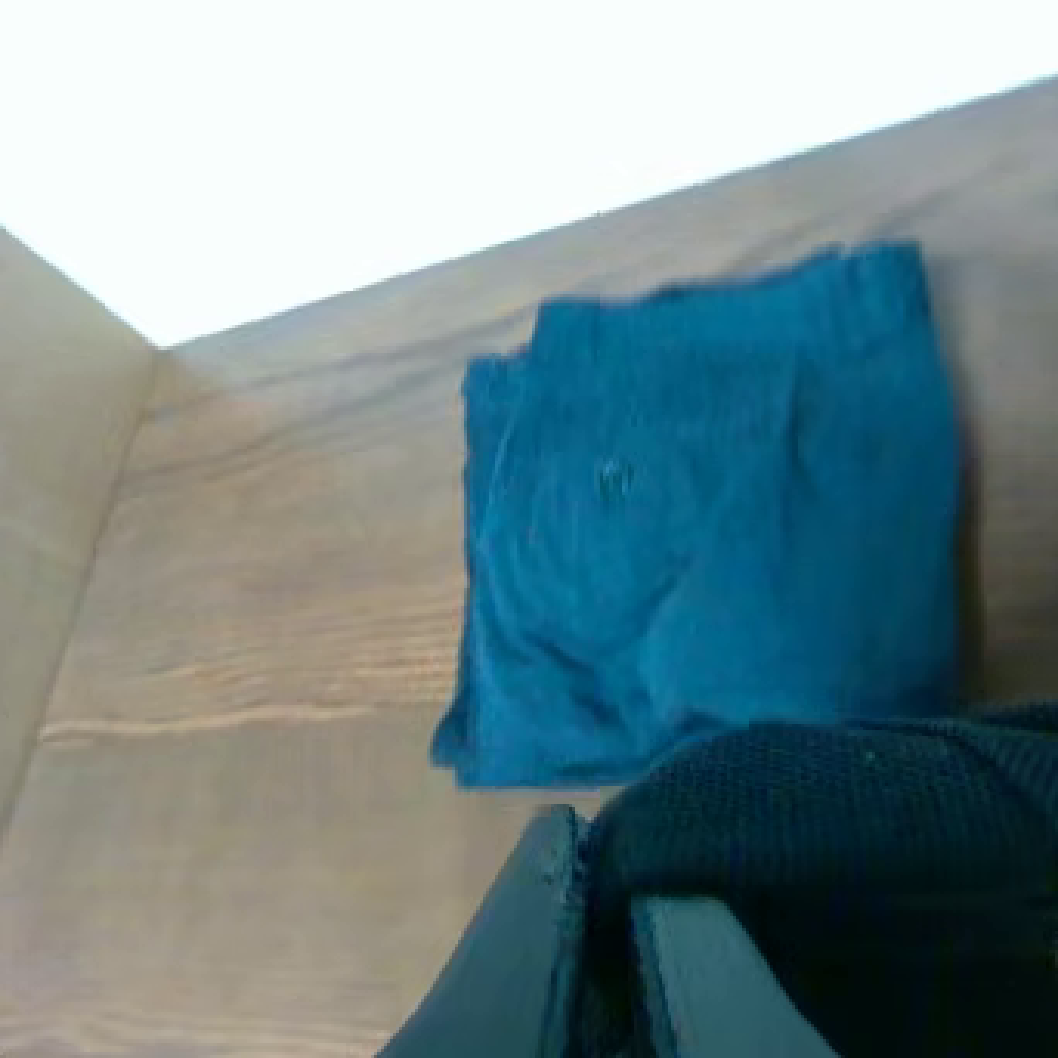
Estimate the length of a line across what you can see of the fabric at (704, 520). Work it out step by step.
True size ≈ 24.1 cm
Endpoints: (469, 561), (957, 477)
Size in the image = √((957 − 469)² + (561 − 477)²) = 495 px
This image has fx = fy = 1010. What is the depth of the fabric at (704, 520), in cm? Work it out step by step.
Depth = focal length × true size ÷ size in the image = 1010 × 24.1 ÷ 495 = 49.2 cm
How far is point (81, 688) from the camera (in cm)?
71.4
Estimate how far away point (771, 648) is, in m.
0.40
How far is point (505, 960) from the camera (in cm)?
6.4
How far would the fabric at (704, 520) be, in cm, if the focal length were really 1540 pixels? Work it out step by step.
Depth = focal length × true size ÷ size in the image = 1540 × 24.1 ÷ 495 = 75.0 cm
